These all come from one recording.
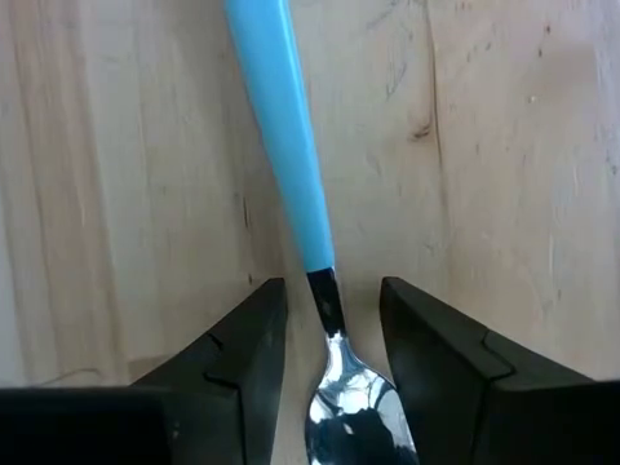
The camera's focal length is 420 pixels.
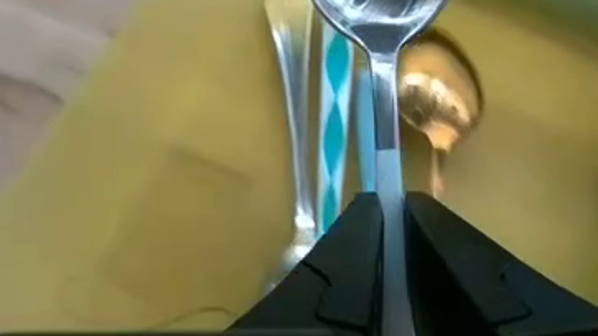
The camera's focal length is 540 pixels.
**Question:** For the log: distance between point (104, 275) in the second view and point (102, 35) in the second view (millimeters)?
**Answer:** 105 mm

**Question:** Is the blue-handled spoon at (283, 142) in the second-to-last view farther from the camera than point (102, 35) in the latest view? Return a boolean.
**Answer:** False

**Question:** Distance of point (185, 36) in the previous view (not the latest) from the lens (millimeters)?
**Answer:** 105 mm

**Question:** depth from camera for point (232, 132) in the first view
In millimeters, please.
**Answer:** 106 mm

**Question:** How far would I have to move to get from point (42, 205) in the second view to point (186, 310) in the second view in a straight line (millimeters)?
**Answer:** 71 mm

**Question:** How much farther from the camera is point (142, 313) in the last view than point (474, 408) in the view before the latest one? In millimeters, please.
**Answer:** 138 mm

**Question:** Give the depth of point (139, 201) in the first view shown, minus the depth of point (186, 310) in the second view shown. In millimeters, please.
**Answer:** -99 mm

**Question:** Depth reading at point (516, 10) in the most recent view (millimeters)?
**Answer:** 230 mm

